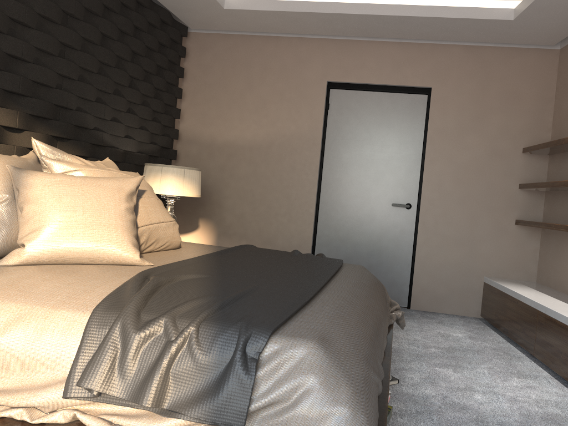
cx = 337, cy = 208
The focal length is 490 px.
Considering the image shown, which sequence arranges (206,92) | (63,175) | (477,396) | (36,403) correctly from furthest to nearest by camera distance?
(206,92), (477,396), (63,175), (36,403)

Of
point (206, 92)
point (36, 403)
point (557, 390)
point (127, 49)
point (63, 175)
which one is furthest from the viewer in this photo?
point (206, 92)

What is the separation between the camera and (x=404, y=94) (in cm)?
465

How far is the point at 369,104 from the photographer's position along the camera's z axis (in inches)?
185

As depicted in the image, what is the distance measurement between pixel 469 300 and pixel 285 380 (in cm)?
350

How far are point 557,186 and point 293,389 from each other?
307 centimetres

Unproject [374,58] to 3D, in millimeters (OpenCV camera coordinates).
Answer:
(348, -1421, 4634)

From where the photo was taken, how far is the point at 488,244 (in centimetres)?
449

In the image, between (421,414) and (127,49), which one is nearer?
(421,414)

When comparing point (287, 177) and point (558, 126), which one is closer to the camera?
point (558, 126)

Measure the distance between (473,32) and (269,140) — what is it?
210cm

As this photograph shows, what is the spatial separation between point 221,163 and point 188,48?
1207 millimetres

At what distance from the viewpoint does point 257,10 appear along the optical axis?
4156 millimetres

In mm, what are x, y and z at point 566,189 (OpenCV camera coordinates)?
(1813, -148, 3863)

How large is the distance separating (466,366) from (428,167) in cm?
204

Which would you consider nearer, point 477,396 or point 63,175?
point 63,175

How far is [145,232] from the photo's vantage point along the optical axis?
2.27 meters

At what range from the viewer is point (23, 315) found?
1.46 metres

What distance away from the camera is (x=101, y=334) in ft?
4.59

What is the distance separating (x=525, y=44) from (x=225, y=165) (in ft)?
9.89

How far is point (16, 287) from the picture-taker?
1585 millimetres

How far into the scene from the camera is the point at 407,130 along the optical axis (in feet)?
15.2

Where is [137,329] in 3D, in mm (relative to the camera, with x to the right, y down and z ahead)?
(-566, 342, 1377)
